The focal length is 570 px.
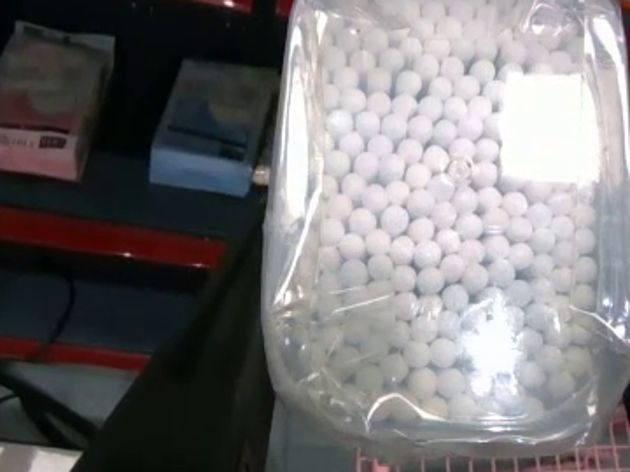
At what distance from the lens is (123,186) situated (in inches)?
28.99

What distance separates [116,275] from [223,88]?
441 mm

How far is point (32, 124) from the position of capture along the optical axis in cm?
71.8

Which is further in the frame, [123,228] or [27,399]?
[27,399]

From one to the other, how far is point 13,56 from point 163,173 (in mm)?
239

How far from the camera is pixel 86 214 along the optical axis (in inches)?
28.23

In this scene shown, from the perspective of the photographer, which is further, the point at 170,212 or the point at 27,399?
the point at 27,399

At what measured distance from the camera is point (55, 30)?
793mm

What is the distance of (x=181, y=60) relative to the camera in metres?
0.81

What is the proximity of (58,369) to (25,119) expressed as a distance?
52.8 cm

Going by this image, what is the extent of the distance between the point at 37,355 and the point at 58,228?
0.41 metres

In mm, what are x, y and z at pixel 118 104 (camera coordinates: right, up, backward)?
(-253, 172, -785)

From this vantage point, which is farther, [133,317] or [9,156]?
[133,317]

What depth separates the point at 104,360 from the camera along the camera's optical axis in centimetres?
103.9

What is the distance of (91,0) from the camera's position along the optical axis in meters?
0.80

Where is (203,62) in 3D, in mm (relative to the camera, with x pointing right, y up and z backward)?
(-146, 233, -790)

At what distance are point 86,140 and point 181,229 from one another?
15.8 cm

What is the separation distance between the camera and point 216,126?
0.74 m

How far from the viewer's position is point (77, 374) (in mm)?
1076

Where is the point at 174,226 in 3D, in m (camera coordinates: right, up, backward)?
(-0.168, 0.011, -0.723)

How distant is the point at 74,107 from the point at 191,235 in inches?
8.26
